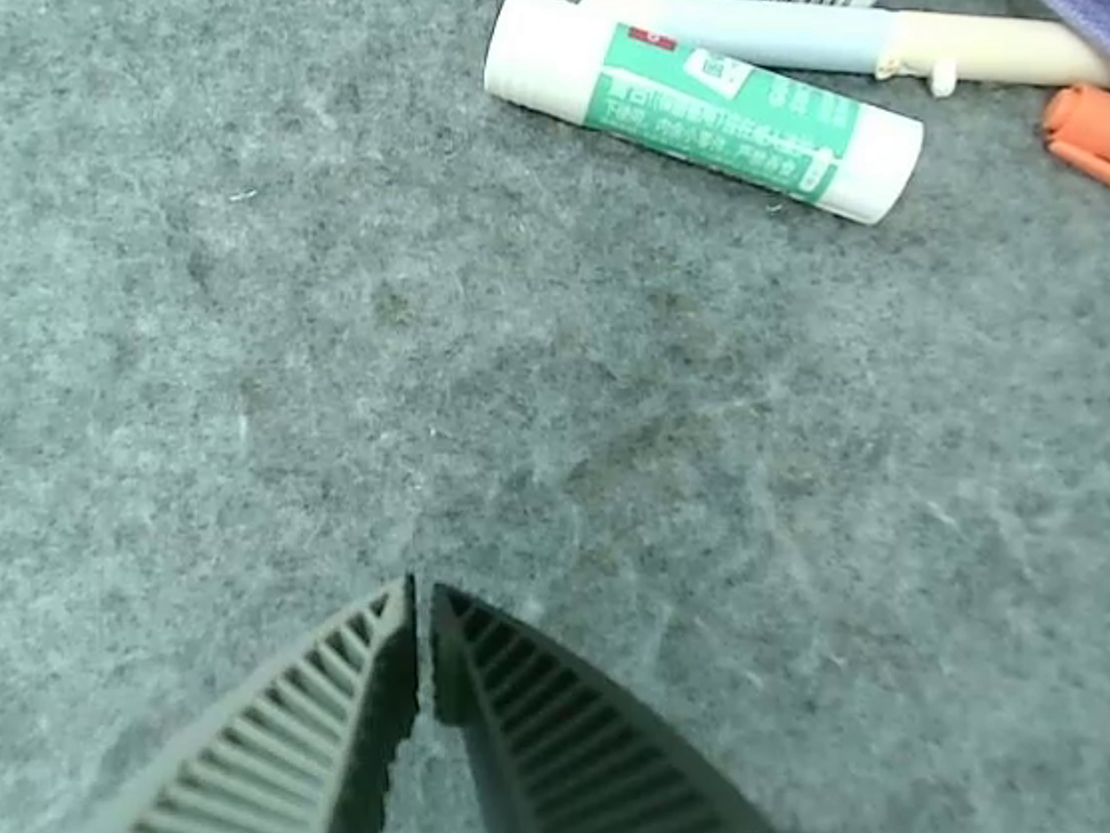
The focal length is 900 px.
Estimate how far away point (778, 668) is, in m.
0.153
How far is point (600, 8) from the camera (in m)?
0.175
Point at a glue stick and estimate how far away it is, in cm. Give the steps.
Location: (702, 108)
Edge pixels: (493, 36), (908, 178)
Apparent size = sqrt((908 - 493)^2 + (178 - 36)^2) = 439 px
Physical size: about 8.1 cm
Depth = focal length * physical size / apparent size = 900 * 8.1 / 439 = 16.6 cm
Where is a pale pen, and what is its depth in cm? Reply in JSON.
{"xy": [853, 38], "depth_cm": 17.7}
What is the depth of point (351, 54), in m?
0.181
